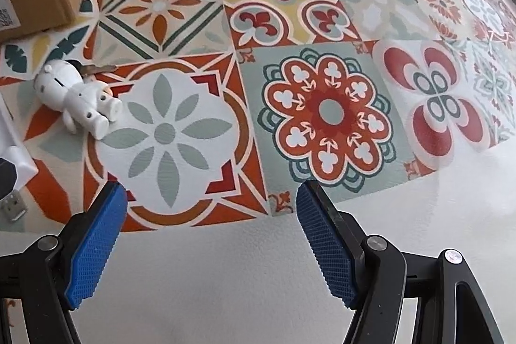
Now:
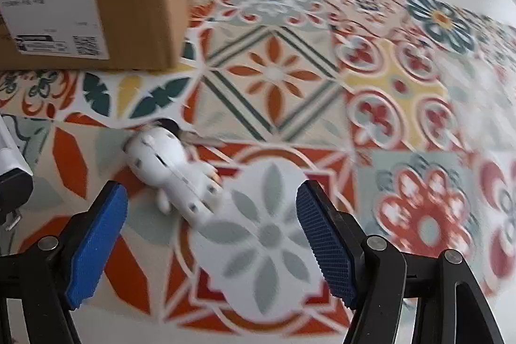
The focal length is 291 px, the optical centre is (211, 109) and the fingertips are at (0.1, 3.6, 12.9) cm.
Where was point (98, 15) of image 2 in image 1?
out of view
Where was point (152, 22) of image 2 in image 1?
out of view
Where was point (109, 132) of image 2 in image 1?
[26, 83]
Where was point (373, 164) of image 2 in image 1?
[256, 59]
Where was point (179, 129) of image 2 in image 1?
[81, 65]
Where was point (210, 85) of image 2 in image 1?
[105, 26]
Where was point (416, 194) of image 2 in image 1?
[309, 80]
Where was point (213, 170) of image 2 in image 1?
[107, 87]
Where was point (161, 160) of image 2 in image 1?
[59, 82]
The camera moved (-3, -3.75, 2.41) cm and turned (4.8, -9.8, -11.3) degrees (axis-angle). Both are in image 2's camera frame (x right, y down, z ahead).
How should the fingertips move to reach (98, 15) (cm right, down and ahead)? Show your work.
Same point in image 1: out of view, so can't triangulate
Depth ≈ 14.9 cm
Right of the camera ≈ -6.4 cm
Down from the camera ≈ -5.3 cm
Offset = (right, down, depth) - fingertips = (-6.4, -5.3, 14.9) - (0.1, 3.6, 12.9) = (-6.5, -8.9, 2.0) cm
If I closed now, would that point be between the fingertips? no
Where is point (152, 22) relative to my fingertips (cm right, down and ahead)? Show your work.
Same point in image 1: out of view, so can't triangulate
Depth ≈ 15.1 cm
Right of the camera ≈ -3.2 cm
Down from the camera ≈ -4.7 cm
Offset = (right, down, depth) - fingertips = (-3.2, -4.7, 15.1) - (0.1, 3.6, 12.9) = (-3.3, -8.3, 2.2) cm
If I closed now, would that point be between the fingertips? no
